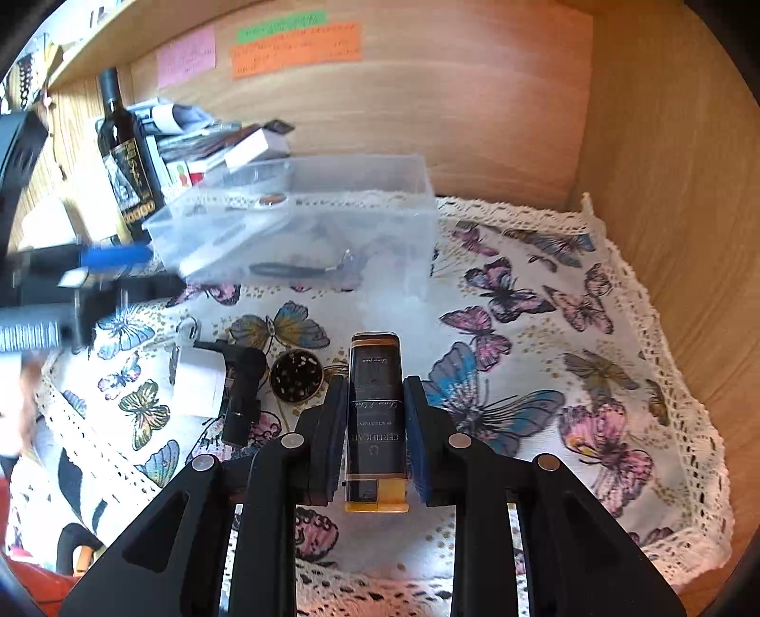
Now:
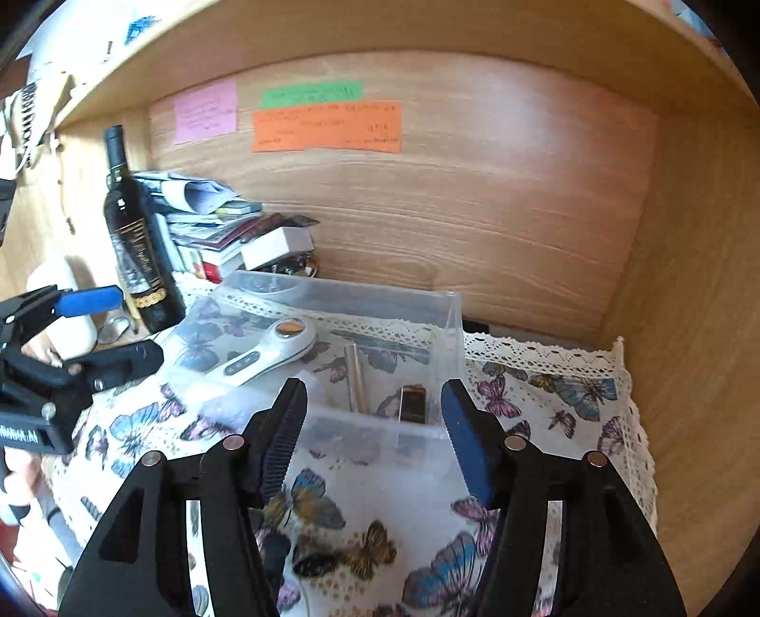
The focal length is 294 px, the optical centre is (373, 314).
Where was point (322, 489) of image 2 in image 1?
[305, 314]
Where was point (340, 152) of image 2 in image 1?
[309, 66]
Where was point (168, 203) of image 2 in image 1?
[157, 127]
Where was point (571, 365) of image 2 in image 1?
[543, 222]
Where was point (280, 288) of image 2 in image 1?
[261, 180]
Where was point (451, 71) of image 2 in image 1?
out of view
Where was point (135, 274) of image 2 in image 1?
[126, 189]
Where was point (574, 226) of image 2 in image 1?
[526, 107]
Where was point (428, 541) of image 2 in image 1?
[421, 354]
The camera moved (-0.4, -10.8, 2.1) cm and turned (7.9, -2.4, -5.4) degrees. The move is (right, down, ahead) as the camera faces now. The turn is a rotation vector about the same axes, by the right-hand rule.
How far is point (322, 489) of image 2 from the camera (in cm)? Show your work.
Same point in image 1: (305, 314)
Lens distortion: too large to triangulate
Estimated depth ≈ 19.5 cm
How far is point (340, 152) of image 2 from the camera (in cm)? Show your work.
Same point in image 1: (309, 66)
Lens distortion: too large to triangulate
Estimated depth ≈ 31.8 cm
